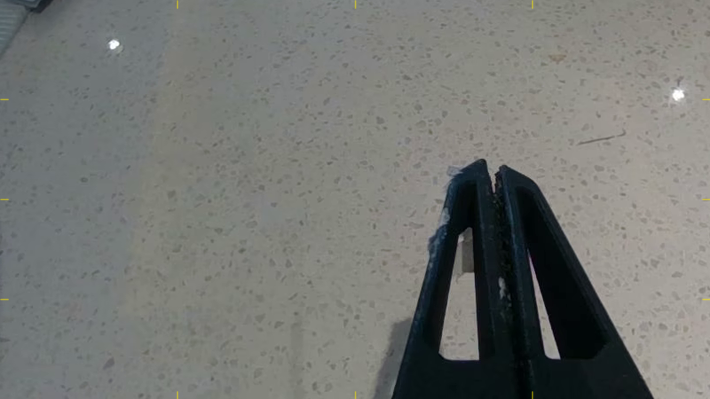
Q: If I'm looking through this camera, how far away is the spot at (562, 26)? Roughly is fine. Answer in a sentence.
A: It's 318 millimeters away.
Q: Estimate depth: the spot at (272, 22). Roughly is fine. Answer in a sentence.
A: It's about 360 millimeters away.
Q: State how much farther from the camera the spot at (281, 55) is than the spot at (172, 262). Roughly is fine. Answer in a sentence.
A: It's 57 millimeters deeper.
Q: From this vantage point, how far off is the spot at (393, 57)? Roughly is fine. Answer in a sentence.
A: That's 328 millimeters.
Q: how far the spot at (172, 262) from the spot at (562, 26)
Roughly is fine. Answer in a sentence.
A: It's about 245 millimeters.
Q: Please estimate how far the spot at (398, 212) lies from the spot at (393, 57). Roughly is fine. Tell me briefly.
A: ~102 millimeters
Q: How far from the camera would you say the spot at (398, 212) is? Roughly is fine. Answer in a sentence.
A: The spot at (398, 212) sits about 276 millimeters away.
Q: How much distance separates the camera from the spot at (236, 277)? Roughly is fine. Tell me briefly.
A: Close to 276 millimeters.
